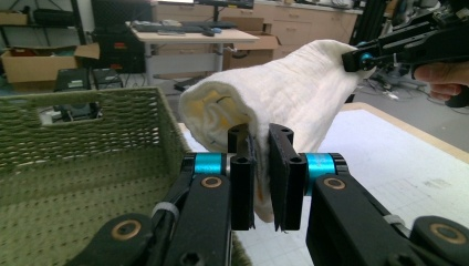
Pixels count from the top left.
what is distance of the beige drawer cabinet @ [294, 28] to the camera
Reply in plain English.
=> In camera coordinates, the beige drawer cabinet @ [294, 28] has a depth of 303.2 cm.
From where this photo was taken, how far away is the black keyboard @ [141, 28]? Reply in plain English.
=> In this image, the depth of the black keyboard @ [141, 28] is roughly 152.8 cm.
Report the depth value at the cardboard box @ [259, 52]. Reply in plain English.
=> Measured from the camera, the cardboard box @ [259, 52] is 257.7 cm away.
